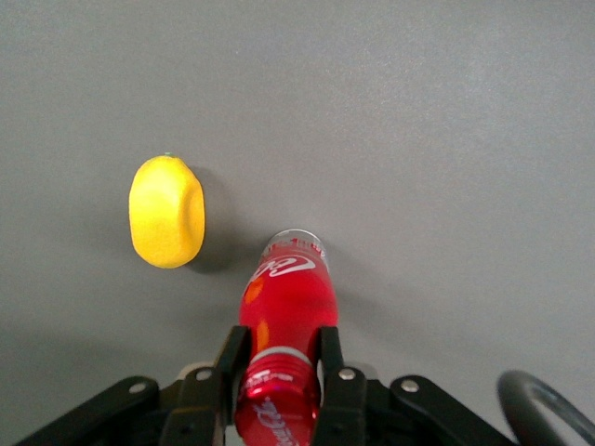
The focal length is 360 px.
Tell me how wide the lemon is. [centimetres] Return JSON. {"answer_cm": 4.9}
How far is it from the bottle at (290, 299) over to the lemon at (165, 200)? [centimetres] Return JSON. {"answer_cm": 11.9}
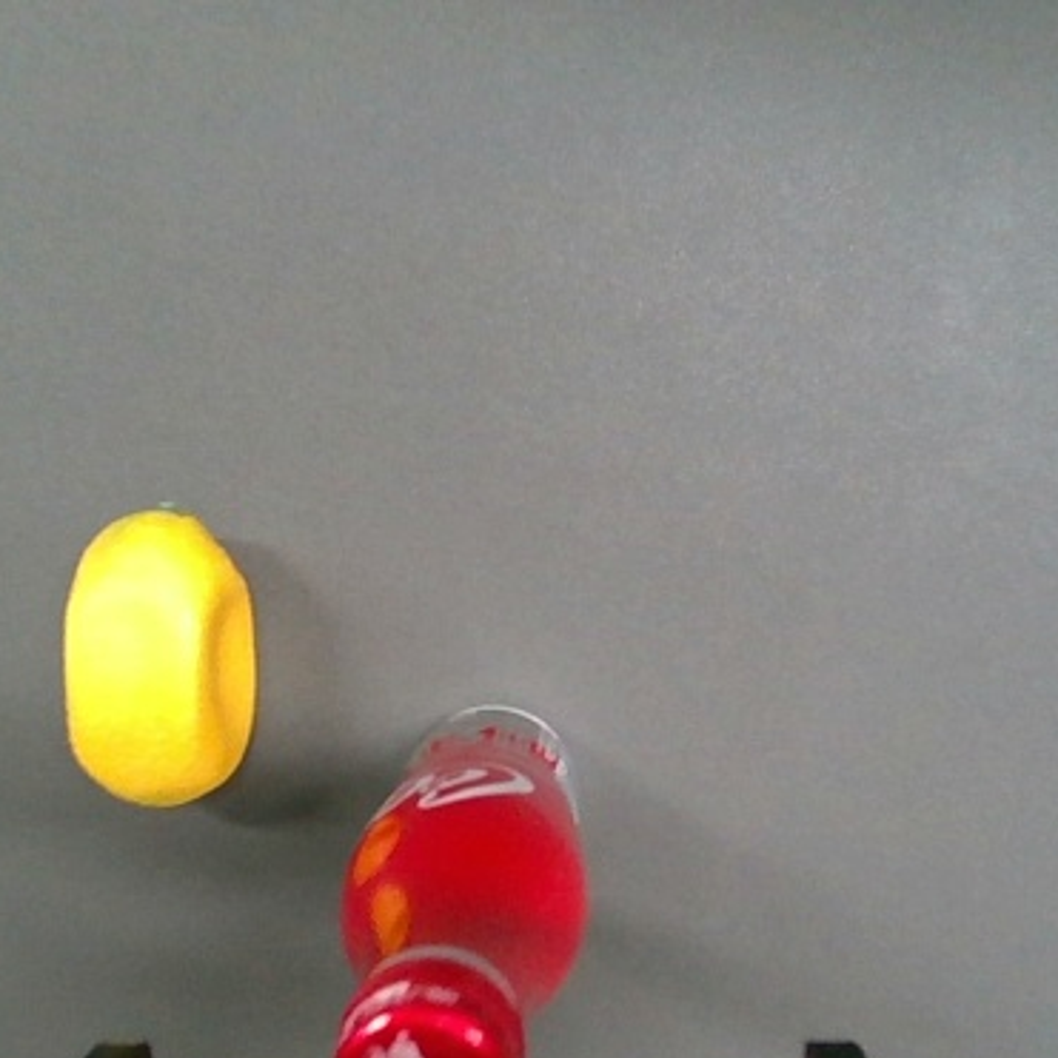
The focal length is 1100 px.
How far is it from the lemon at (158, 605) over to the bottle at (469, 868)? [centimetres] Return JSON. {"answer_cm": 12.1}
